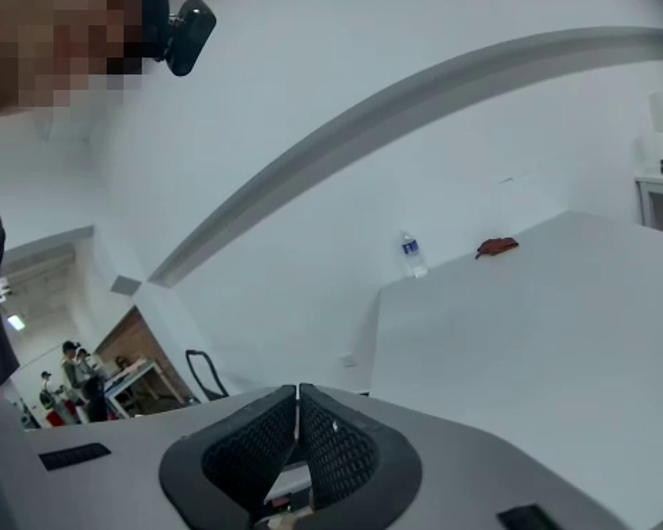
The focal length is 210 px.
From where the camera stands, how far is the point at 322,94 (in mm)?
643

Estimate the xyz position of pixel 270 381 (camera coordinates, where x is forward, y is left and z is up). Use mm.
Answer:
(1329, 412, -832)

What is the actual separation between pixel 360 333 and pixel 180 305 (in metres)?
1.301

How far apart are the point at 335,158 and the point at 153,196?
102.6cm

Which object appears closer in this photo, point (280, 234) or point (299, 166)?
point (299, 166)

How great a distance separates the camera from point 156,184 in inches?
35.72

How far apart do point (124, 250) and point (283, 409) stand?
1752 mm

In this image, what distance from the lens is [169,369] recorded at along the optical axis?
176.7 cm

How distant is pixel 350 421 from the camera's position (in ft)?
0.221

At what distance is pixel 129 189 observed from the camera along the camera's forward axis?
3.168 ft

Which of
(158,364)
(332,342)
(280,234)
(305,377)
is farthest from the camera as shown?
(158,364)

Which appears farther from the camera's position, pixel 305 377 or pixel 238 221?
pixel 305 377

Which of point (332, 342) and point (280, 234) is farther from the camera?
point (332, 342)

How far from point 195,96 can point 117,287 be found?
1.421m

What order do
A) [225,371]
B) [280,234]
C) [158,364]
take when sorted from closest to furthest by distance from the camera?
[280,234] → [225,371] → [158,364]

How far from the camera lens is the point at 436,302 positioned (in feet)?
2.098

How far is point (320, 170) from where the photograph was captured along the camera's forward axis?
2.800 feet

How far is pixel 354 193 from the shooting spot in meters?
0.856

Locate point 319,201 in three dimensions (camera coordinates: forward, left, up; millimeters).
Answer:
(896, 46, 270)

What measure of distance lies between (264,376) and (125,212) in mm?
1541

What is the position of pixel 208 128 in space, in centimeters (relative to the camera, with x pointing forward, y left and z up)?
(75.9, 51.4, 62.3)

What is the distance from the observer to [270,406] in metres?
0.078

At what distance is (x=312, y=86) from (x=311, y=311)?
0.975 meters
